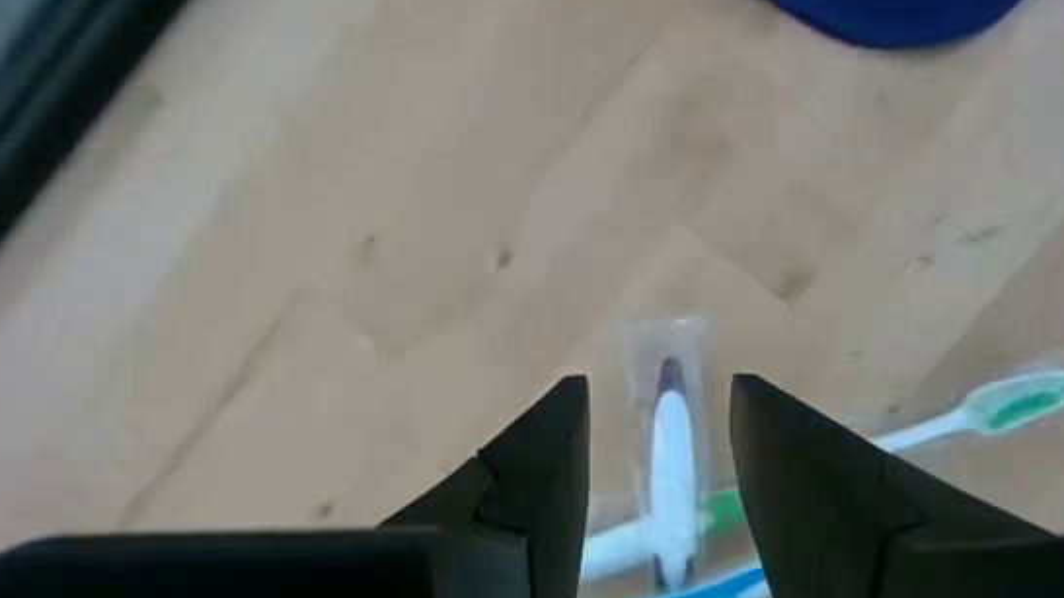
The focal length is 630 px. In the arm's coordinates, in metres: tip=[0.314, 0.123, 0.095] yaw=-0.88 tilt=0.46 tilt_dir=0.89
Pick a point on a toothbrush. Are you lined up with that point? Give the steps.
Toothbrush: at (1024, 398)
Spot straight below the gripper: (658, 375)
Gap right in the image ~ 0.113 m
Gap up in the image ~ -0.008 m
Image right, in the arm's axes = (cos(yaw), sin(yaw)) = (cos(-0.88), sin(-0.88)) = (0.637, -0.771)
Image up, in the arm's axes = (-sin(yaw), cos(yaw)) = (0.771, 0.637)
Move = gap right * image right + gap up * image up = 0.113 * (0.637, -0.771) + (-0.008) * (0.771, 0.637) = (0.066, -0.092) m
Goal = tip + move = (0.314, 0.123) + (0.066, -0.092) = (0.380, 0.031) m
Length of the move = sqrt(0.066**2 + (-0.092)**2) = 0.113 m
Lined up (within 0.02 m)? 0.113 >= 0.02, so no
